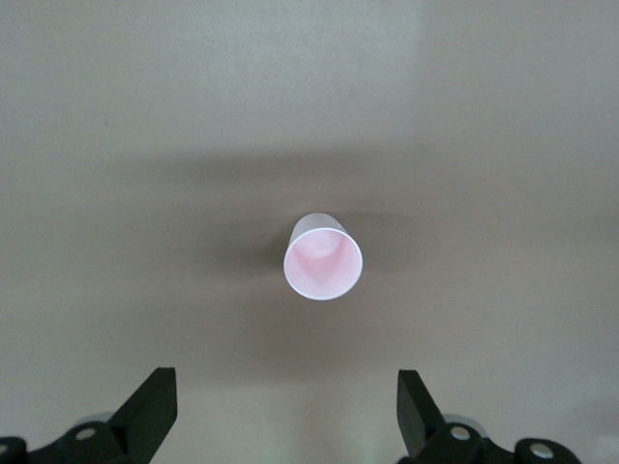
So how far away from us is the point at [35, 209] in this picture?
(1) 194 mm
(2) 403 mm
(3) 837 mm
2
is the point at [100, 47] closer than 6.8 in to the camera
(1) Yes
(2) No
2
